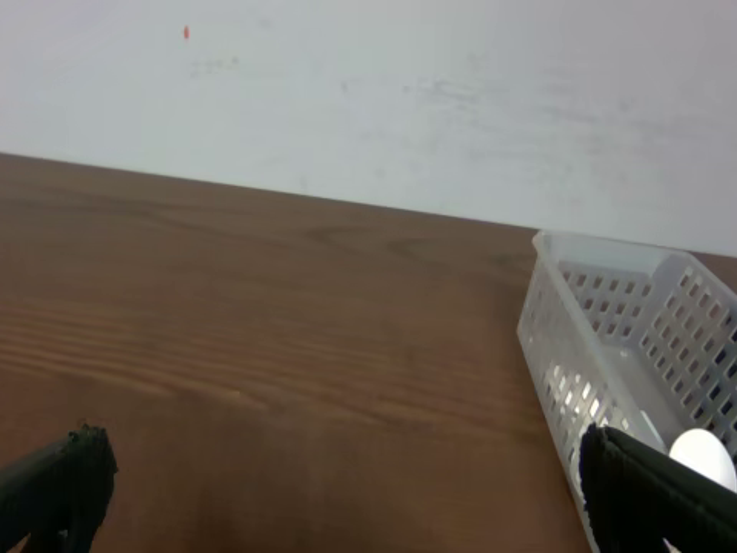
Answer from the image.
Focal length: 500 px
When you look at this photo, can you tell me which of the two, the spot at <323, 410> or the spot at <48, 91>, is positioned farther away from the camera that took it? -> The spot at <48, 91>.
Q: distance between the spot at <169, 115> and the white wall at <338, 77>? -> 20.1 cm.
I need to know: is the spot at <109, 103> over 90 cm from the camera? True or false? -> False.
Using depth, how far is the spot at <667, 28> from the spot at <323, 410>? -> 51.5 cm.
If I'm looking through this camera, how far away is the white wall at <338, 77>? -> 54.1 cm.
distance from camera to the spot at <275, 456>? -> 28.5 cm.
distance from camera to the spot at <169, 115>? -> 56.5 cm.
